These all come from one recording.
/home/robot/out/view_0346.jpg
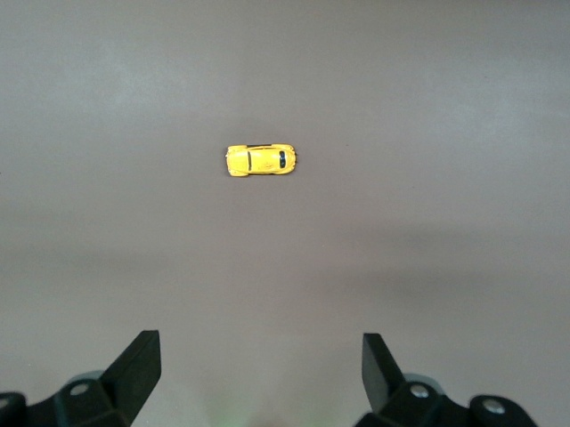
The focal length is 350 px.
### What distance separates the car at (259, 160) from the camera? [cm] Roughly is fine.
~52 cm

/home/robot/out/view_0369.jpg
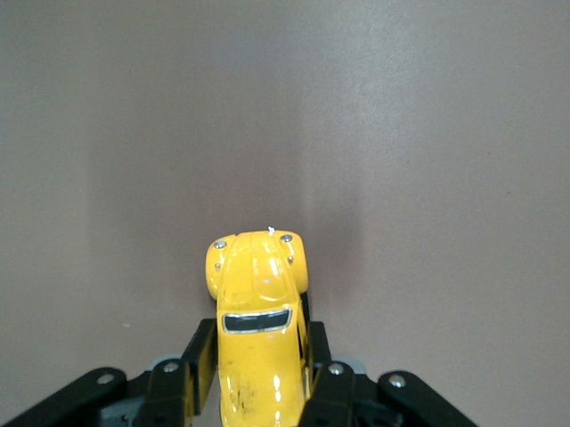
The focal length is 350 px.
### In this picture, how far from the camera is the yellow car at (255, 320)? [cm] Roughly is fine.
~14 cm

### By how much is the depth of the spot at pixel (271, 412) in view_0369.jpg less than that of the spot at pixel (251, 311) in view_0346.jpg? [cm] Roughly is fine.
47 cm

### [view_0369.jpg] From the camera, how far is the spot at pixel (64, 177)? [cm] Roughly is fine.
~18 cm

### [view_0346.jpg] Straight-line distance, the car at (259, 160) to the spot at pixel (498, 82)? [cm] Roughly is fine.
~39 cm

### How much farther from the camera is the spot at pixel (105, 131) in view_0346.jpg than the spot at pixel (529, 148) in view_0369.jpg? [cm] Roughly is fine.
37 cm

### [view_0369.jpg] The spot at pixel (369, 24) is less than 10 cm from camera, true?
No

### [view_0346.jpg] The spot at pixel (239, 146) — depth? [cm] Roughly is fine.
~54 cm

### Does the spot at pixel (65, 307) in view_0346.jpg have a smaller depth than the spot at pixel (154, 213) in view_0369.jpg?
No

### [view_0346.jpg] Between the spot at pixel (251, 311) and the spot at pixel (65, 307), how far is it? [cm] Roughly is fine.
~33 cm

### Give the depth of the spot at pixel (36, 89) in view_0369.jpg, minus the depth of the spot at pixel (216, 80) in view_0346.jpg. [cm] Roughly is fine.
-35 cm

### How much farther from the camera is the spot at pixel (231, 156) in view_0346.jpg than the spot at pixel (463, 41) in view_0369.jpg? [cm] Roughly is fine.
35 cm

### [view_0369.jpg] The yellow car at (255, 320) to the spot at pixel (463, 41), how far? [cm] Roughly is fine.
~18 cm

